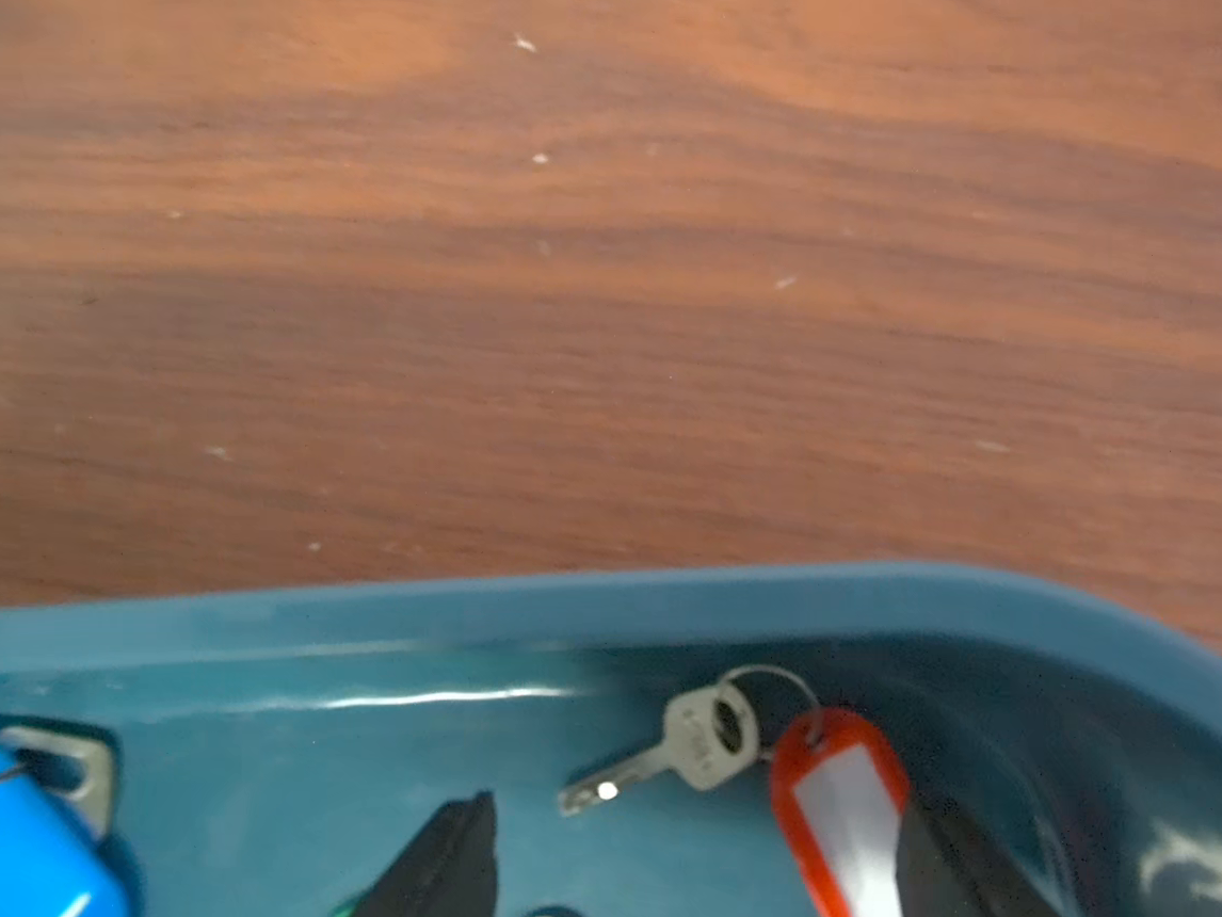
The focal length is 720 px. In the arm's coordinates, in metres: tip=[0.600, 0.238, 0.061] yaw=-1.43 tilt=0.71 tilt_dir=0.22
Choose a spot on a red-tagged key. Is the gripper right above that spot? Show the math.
Red-tagged key: pixel (837, 781)
Going straight down, the gripper lands at: (676, 792)
Error right in the image: about 0.027 m
Error up in the image: about 0.003 m
Image right, in the arm's axes = (cos(yaw), sin(yaw)) = (cos(-1.43), sin(-1.43)) = (0.140, -0.990)
Image up, in the arm's axes = (-sin(yaw), cos(yaw)) = (0.990, 0.140)
Move = error right * image right + error up * image up = 0.027 * (0.140, -0.990) + 0.003 * (0.990, 0.140) = (0.007, -0.026) m
Target = tip + move = (0.600, 0.238) + (0.007, -0.026) = (0.607, 0.212) m
Length of the move = sqrt(0.007^2 + (-0.026)^2) = 0.027 m
Lined up (within 0.02 m)? 0.027 >= 0.02, so no
